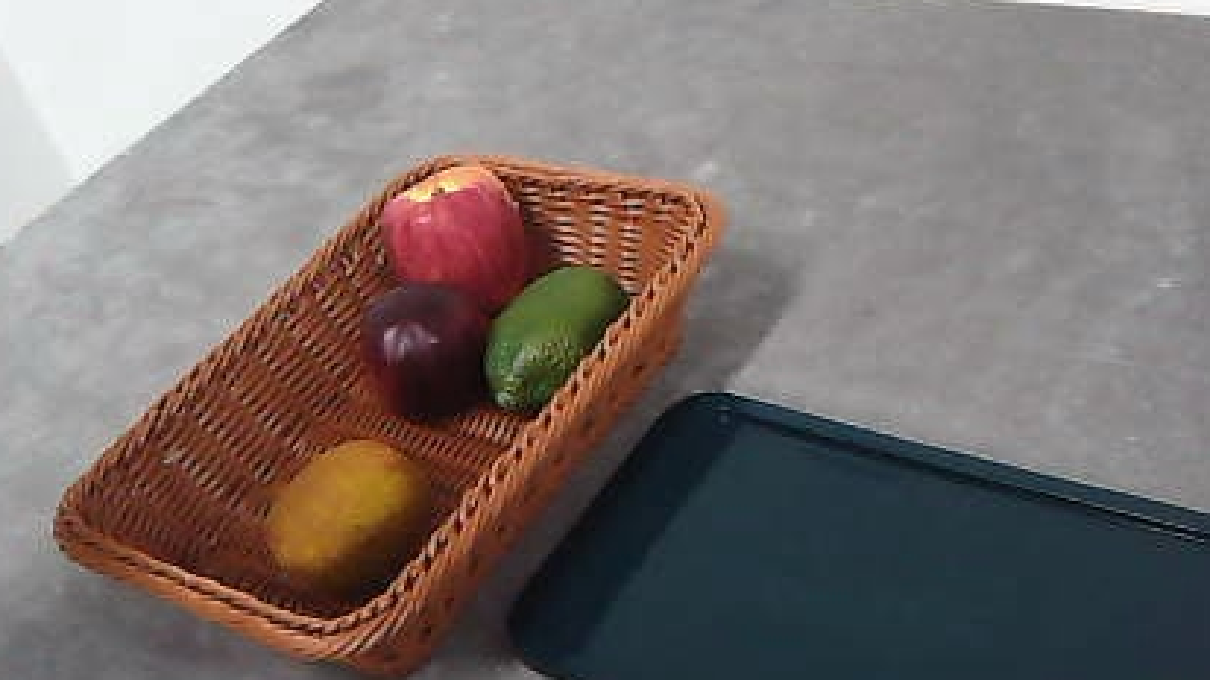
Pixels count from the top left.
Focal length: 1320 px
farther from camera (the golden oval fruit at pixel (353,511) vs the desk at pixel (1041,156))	The desk
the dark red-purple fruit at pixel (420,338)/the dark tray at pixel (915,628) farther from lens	The dark red-purple fruit
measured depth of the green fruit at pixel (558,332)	58.0 cm
